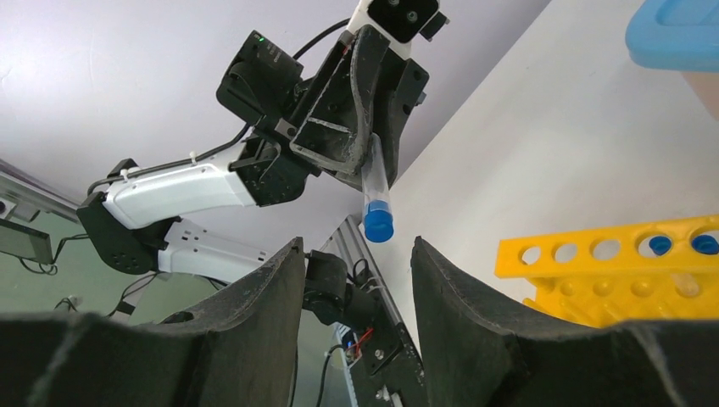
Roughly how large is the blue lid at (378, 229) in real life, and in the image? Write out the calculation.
Real size ~ 1.4 cm
Opposite edges: (377, 210), (380, 242)
Apparent size = sqrt((380 - 377)**2 + (242 - 210)**2) = 32 px
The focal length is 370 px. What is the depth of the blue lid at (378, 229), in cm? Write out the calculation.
Distance from the camera = focal length * real size / apparent size = 370 * 1.4 / 32 = 16.2 cm
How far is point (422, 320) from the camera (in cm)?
12.1
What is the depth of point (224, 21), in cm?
64.6
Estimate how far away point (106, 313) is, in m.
0.825
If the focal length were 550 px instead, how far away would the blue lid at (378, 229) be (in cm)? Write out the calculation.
Distance from the camera = focal length * real size / apparent size = 550 * 1.4 / 32 = 24.1 cm
